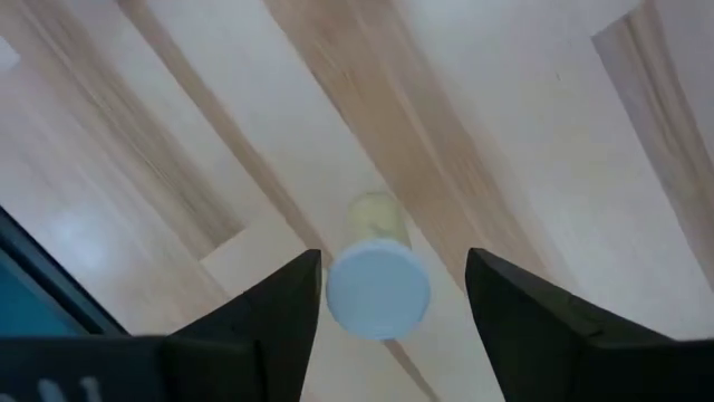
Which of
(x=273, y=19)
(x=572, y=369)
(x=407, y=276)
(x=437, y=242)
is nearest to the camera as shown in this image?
(x=572, y=369)

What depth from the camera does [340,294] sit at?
3.51 inches

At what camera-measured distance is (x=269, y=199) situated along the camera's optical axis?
5.74 inches

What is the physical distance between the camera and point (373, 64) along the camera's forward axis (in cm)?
13.0

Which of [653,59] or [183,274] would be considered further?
[183,274]

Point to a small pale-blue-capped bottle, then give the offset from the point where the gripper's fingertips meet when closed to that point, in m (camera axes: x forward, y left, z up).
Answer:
[377,287], offset (-0.021, 0.007, -0.002)

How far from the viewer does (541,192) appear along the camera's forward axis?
143mm

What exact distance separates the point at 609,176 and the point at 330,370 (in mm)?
146

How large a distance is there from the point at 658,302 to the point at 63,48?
26.0 centimetres

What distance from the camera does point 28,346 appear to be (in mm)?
35

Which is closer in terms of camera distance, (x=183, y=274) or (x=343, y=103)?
(x=343, y=103)

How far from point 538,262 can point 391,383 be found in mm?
88

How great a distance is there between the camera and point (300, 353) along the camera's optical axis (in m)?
0.082

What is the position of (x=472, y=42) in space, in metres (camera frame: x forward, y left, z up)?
(0.128, -0.040, 0.058)

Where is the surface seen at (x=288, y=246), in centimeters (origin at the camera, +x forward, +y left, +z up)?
(15.2, 3.1, -1.8)

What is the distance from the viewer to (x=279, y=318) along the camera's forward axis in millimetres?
67

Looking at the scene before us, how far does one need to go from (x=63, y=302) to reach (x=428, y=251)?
16.4cm

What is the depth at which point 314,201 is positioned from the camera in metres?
0.146
